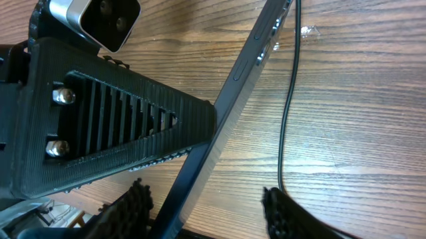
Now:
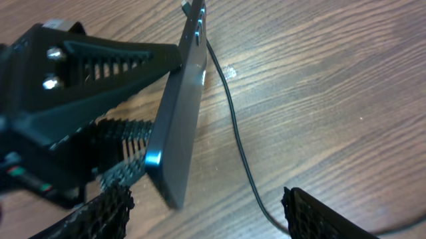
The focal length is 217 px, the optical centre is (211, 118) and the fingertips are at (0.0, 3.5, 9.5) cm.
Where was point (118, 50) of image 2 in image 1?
[138, 97]
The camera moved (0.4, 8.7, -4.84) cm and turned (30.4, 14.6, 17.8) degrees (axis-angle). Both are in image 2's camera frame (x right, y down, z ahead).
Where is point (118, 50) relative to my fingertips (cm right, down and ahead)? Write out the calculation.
Same point in image 1: (138, 97)
Lens distortion: small
Without the rotation = (138, 97) rotated by (-30.4, -14.6, -17.8) degrees = (70, 266)
Disparity in y = 266 − 50 = 216 px
Pixels from centre = 266 − 118 = 148 px
Depth = (focal length × move down − pixels from centre × move ahead) ÷ disparity = (217 × 8.7 − 148 × (-4.84)) ÷ 216 = (1887.9 − (-716.32)) ÷ 216 = 2604.22 ÷ 216 = 12.1 cm
Right of the camera = (x − centre x) × depth ÷ focal length = (118 − 211) × 12.1 ÷ 217 = -5.2 cm
Down from the camera = (y − centre y) × depth ÷ focal length = (50 − 118) × 12.1 ÷ 217 = -3.8 cm
From the fingertips = (right, down, depth) − fingertips = (-5.2, -3.8, 12.1) − (0.0, 3.5, 9.5) = (-5.2, -7.3, 2.6) cm
Between the fingers? no
